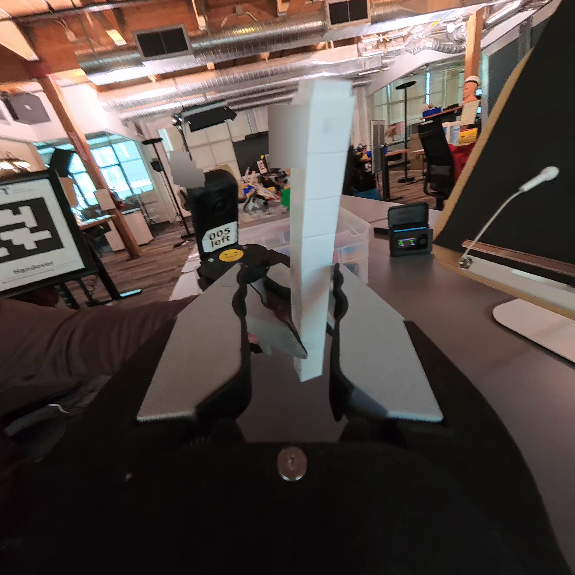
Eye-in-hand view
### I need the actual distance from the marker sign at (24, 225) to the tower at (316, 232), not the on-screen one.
2.9ft

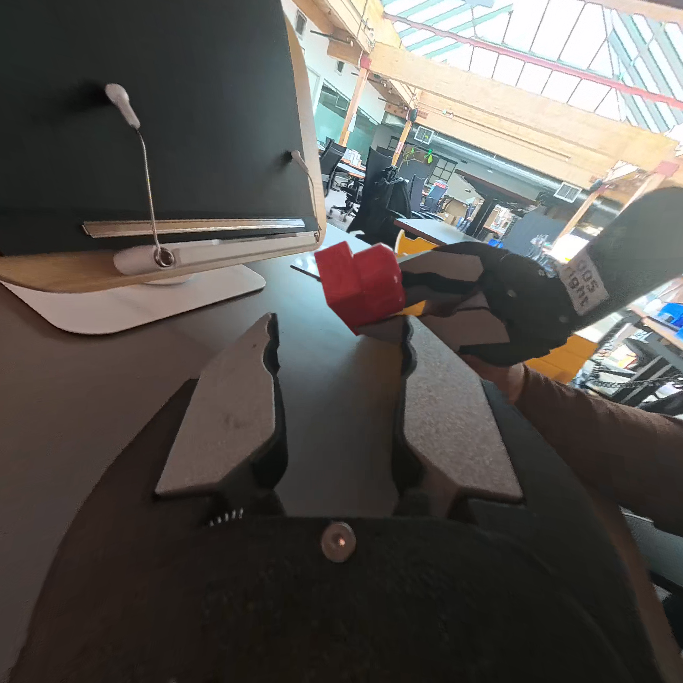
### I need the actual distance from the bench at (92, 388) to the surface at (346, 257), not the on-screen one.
0.6ft

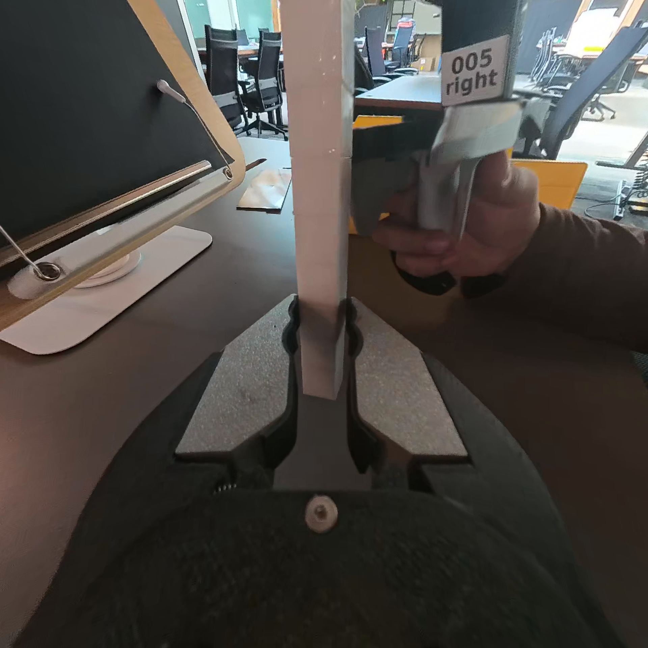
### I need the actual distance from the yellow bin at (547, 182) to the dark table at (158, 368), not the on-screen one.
1.4ft

